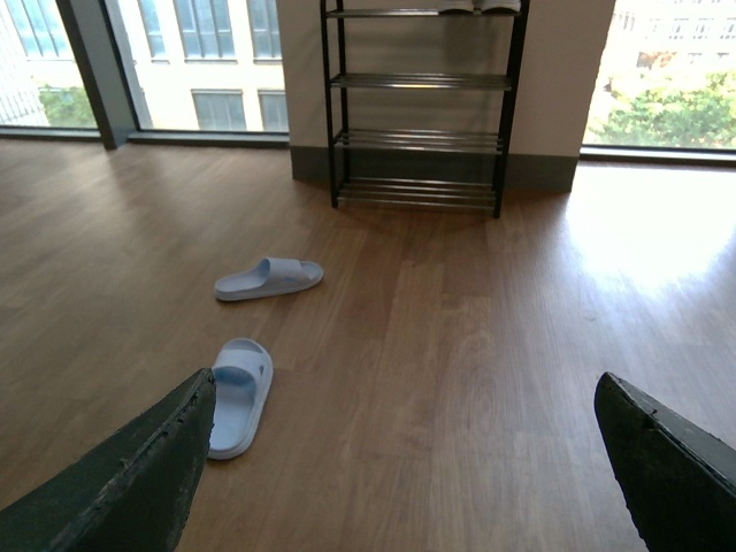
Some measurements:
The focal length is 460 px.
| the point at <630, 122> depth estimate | 168.6 centimeters |
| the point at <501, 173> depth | 135.5 centimeters |
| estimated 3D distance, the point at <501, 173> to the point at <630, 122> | 71.9 centimeters |
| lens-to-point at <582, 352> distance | 84.5 centimeters |
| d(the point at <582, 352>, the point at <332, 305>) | 49.7 centimeters |
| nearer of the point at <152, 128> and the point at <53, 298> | the point at <53, 298> |
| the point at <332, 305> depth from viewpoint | 97.7 centimeters |
